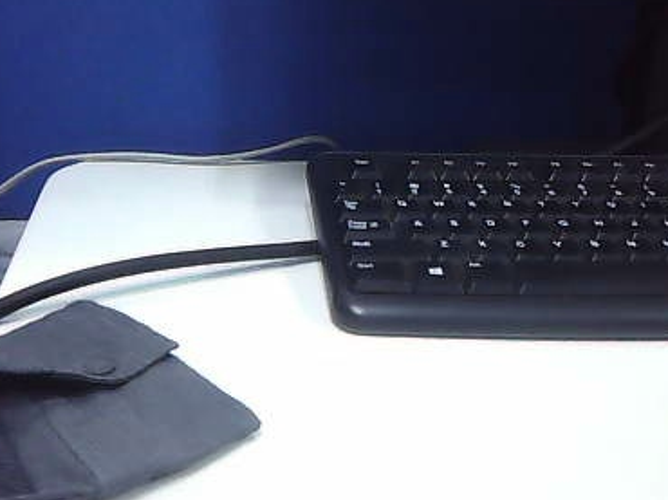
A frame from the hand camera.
Give me the range from the camera to pixel (306, 62).
Answer: I'd estimate 55.2 cm.
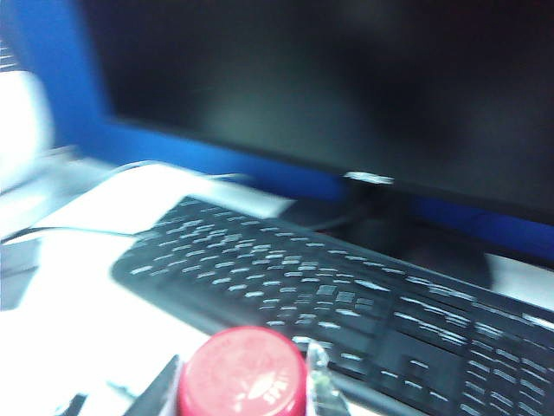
Give me the range from the camera to pixel (529, 156).
Answer: I'd estimate 27.4 cm.
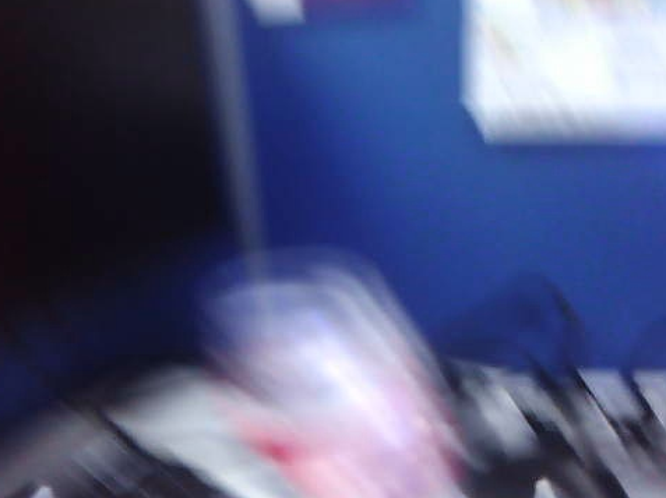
Give me the range from the camera to pixel (538, 45).
Answer: I'd estimate 53.3 cm.
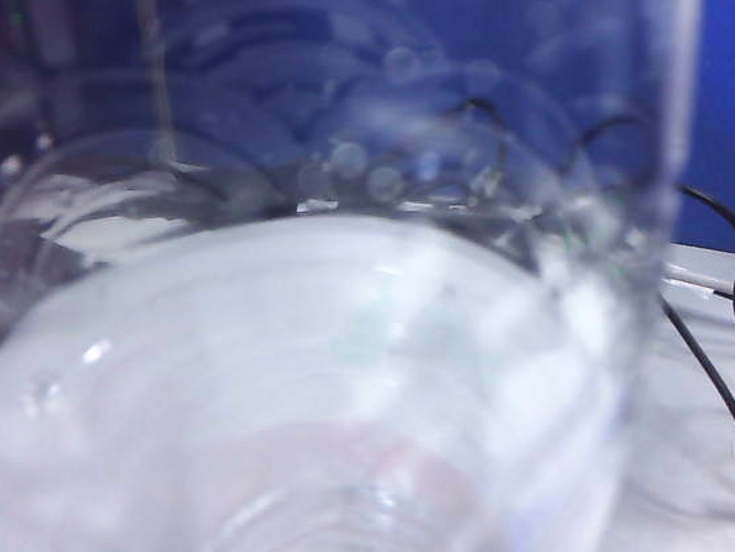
Give me the range from the camera to pixel (718, 133).
Answer: I'd estimate 33.9 cm.
